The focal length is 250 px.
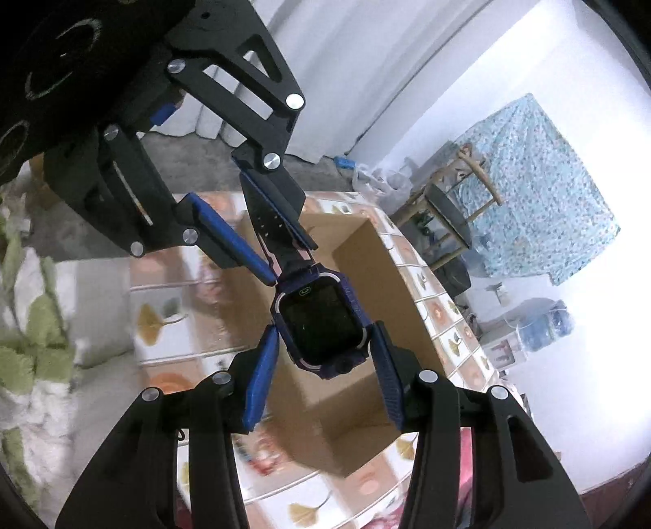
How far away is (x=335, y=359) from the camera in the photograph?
115 millimetres

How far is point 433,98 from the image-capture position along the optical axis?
3.899 ft

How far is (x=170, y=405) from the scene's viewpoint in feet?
0.201

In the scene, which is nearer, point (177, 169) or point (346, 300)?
point (346, 300)

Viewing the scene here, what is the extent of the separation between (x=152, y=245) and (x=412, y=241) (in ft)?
5.904

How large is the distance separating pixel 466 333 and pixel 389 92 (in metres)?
1.511

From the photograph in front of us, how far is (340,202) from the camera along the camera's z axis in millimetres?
611

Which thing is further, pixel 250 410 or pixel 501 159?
pixel 501 159

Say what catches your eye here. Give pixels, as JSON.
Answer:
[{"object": "water jug", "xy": [545, 326]}, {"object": "wooden chair", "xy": [452, 204]}, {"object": "blue patterned cloth", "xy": [537, 195]}]

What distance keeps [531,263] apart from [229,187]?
1.970 metres

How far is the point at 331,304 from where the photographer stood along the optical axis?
122mm

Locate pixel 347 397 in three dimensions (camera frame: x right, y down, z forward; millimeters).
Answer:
(39, 197, 348)

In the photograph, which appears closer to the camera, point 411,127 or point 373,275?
point 373,275

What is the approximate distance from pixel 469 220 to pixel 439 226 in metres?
0.357

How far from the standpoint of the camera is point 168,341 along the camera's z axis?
0.854 ft

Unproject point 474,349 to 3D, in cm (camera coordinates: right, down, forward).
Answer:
(42.6, 22.5, 58.2)

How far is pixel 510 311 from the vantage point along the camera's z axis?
4.840ft

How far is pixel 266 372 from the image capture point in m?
0.087
